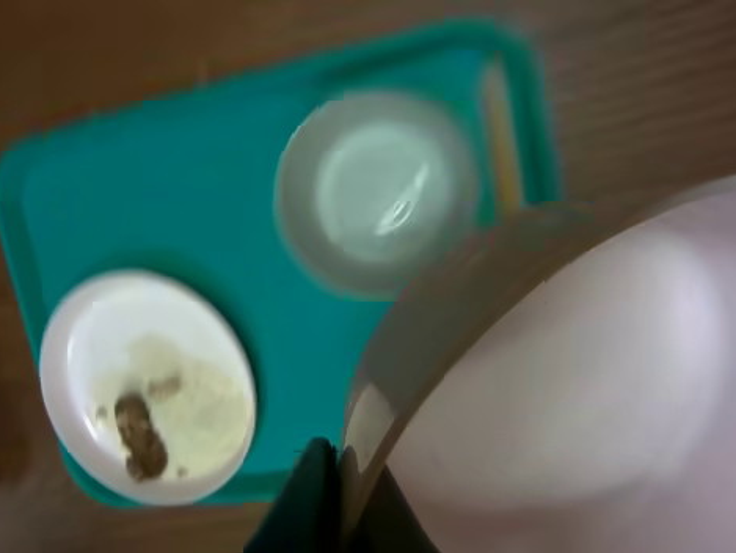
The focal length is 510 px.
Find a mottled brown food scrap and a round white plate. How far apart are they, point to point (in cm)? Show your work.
Mottled brown food scrap: pixel (140, 437), depth ≈ 39.7 cm
Round white plate: pixel (129, 305), depth ≈ 39.7 cm
Gap in the image plane ≈ 10.3 cm
Depth gap = 39.7 - 39.7 = 0.0 cm
Distance = √(gap in the image plane² + depth gap²) = √(10.3² + 0.0²) = 10.3 cm
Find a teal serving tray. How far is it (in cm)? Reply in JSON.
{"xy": [135, 189], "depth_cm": 38.4}
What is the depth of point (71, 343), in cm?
40.9
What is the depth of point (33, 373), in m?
0.437
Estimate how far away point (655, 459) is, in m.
0.128
